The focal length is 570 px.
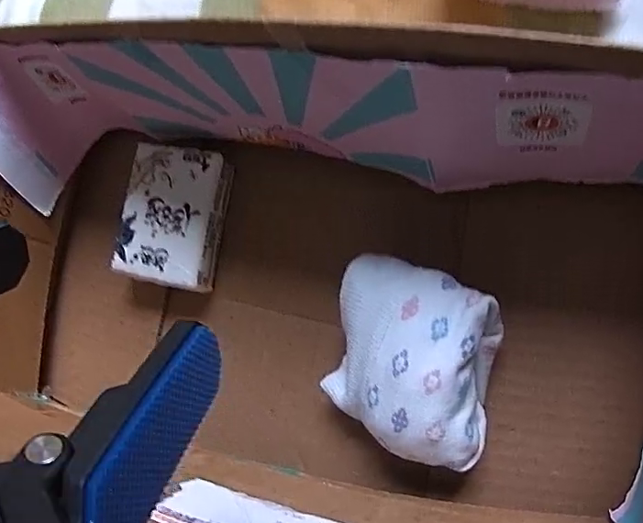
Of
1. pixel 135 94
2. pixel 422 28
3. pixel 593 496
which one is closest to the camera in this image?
pixel 422 28

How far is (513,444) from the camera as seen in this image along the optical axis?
0.20 metres

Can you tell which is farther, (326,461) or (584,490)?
(326,461)

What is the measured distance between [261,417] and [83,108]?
0.524ft

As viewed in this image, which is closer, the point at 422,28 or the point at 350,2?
the point at 422,28

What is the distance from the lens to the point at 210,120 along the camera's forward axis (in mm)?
227

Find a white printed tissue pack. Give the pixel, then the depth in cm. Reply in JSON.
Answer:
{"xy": [171, 215], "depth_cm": 24.1}

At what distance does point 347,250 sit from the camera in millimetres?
229

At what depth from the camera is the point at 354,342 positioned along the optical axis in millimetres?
207

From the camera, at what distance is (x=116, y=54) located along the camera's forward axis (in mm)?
191

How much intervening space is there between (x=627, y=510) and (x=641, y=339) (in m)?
0.07

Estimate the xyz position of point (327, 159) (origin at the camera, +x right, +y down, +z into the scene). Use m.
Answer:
(0.002, -0.042, 0.234)

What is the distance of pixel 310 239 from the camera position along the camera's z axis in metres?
0.23

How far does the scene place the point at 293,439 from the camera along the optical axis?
230mm

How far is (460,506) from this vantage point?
0.661ft

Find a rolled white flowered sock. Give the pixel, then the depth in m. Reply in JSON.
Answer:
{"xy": [418, 361], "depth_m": 0.187}

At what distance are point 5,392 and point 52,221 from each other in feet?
0.30

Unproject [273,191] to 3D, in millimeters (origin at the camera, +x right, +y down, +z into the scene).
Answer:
(-21, -29, 241)

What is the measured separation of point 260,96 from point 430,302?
0.09m
